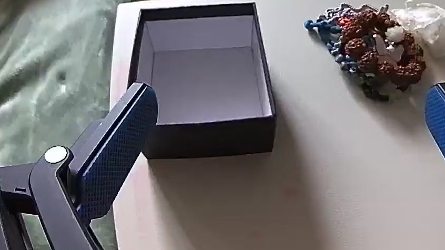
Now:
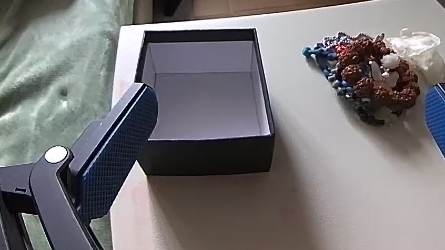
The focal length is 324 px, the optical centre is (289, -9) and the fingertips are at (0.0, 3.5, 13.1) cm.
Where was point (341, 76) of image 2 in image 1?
[344, 50]
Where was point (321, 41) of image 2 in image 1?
[323, 14]
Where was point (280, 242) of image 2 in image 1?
[284, 223]
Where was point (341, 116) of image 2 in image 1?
[344, 91]
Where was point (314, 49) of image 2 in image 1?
[316, 22]
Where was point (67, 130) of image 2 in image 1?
[66, 116]
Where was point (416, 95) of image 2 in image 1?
[422, 70]
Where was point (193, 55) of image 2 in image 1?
[192, 32]
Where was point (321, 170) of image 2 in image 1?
[324, 147]
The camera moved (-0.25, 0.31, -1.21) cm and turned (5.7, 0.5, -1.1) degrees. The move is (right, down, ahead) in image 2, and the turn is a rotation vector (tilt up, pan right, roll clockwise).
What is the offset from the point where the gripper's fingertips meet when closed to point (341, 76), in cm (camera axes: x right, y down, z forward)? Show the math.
In image 1: (344, 50)
Lens distortion: small
Without the rotation = (344, 50) rotated by (-5.7, -0.5, 1.1) degrees = (341, 85)
Shift in y = 85 - 76 = 9 px, too small to triangulate
Depth by eye ≈ 31.0 cm
Right of the camera ≈ 5.2 cm
Down from the camera ≈ 8.4 cm
From the fingertips = (right, down, depth) - fingertips = (5.2, 8.4, 31.0) - (0.0, 3.5, 13.1) = (5.2, 4.9, 17.9) cm
Would closing now pinch that exact spot? no
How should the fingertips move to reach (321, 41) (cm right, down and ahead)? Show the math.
In image 1: (323, 14)
Lens distortion: small
Without the rotation = (323, 14) rotated by (-5.7, -0.5, 1.1) degrees = (320, 47)
Shift in y = 47 - 41 = 6 px, too small to triangulate
Depth by eye ≈ 37.2 cm
Right of the camera ≈ 3.7 cm
Down from the camera ≈ 5.9 cm
From the fingertips = (right, down, depth) - fingertips = (3.7, 5.9, 37.2) - (0.0, 3.5, 13.1) = (3.7, 2.4, 24.1) cm
Would closing now pinch that exact spot? no
